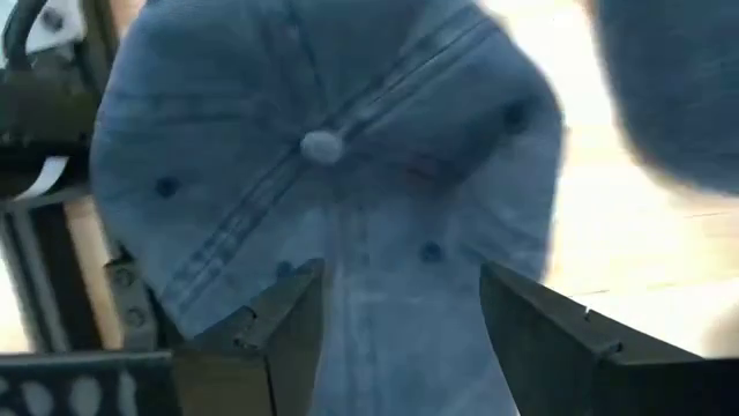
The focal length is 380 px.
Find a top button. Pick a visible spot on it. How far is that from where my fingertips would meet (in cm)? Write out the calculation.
Where the fingertips would meet: pixel (407, 277), depth ~ 11.0 cm
Top button: pixel (321, 146), depth ~ 15.0 cm
Forward = object depth - fingertip depth = 15.0 - 11.0 = 4.0 cm
Right of the fingertips ~ -3.1 cm
Down from the fingertips ~ -4.5 cm
Straight-line distance = sqrt(forward**2 + right**2 + down**2) = sqrt(4.0**2 + (-3.1)**2 + (-4.5)**2) = 6.8 cm
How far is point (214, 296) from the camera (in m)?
0.155
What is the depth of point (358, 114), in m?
0.144
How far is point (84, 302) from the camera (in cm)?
20.1
